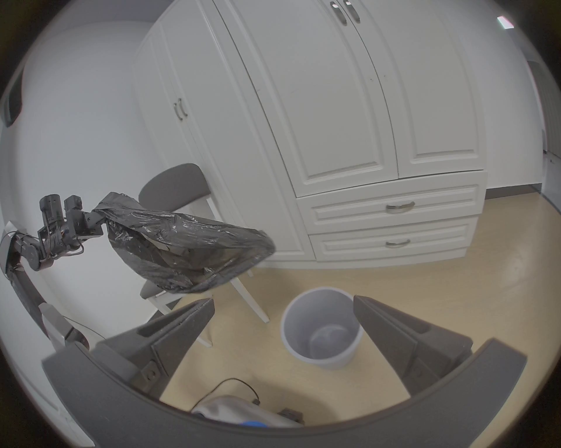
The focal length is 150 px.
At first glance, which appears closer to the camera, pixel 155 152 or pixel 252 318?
pixel 252 318

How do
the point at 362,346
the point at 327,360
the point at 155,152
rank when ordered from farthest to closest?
the point at 155,152, the point at 362,346, the point at 327,360

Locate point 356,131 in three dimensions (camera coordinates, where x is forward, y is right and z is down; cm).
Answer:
(41.2, 24.7, -30.0)

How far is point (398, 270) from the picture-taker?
604 millimetres

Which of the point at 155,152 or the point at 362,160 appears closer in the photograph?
the point at 362,160

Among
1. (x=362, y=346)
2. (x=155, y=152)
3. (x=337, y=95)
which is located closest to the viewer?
(x=337, y=95)

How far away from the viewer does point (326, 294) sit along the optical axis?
1.473 ft

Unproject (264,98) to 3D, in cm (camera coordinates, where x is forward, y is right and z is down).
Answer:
(44.1, -5.5, -44.7)

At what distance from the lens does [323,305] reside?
473 mm

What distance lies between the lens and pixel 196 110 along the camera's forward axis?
1.761 ft

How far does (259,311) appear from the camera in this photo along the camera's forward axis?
0.609m

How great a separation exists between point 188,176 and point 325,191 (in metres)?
0.650

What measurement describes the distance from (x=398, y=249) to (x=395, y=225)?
139 millimetres

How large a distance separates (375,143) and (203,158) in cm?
75.2

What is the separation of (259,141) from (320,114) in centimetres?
24.6

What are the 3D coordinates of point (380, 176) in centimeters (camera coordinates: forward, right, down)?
(45.8, 35.0, -16.6)

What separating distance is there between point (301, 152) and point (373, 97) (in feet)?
1.003

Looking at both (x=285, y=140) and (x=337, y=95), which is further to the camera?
(x=285, y=140)

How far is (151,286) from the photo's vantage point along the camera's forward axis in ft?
1.313

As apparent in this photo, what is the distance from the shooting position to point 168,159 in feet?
2.526

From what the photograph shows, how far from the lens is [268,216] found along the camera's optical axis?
29.17 inches

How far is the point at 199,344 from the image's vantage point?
24.11 inches

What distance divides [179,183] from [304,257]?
0.754 m
